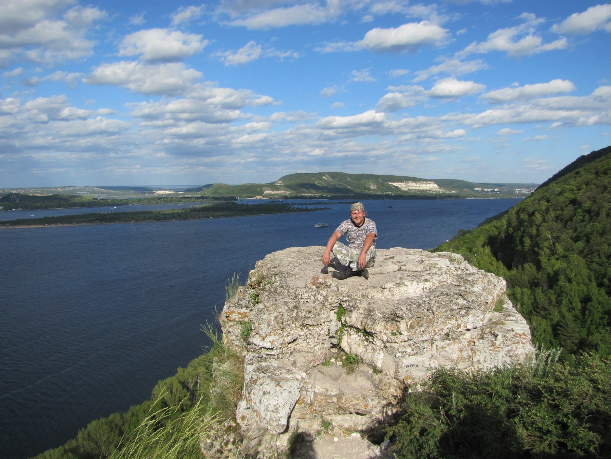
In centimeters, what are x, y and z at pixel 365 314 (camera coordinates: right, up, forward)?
(110, -156, 706)

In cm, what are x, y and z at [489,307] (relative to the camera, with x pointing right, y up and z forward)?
(373, -158, 781)

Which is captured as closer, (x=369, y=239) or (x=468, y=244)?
(x=369, y=239)

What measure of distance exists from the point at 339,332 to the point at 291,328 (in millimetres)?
942

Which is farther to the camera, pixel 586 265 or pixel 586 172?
pixel 586 172

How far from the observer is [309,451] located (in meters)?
6.14

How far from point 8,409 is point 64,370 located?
11.6 ft

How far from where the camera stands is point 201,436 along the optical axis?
18.6 ft

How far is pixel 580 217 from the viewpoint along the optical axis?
24375 mm

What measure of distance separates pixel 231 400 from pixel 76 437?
14.7 m

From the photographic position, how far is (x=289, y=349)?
23.1 ft

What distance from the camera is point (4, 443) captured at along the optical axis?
17193 millimetres

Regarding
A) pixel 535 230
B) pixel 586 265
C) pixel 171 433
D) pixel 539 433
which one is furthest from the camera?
pixel 535 230

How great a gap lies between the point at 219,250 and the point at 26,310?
95.3ft

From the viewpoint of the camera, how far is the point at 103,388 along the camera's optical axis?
2126cm

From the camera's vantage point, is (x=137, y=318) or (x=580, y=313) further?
(x=137, y=318)

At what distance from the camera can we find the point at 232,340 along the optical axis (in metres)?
7.93

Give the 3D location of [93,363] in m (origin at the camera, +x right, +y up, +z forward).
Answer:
(-13.10, -8.27, 23.79)

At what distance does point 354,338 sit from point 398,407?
1.34m

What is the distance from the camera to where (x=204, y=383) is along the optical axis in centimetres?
814

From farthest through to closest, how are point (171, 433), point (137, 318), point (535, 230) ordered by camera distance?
1. point (137, 318)
2. point (535, 230)
3. point (171, 433)

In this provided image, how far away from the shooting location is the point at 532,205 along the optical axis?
31.9m

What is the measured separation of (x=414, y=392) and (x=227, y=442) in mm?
3243
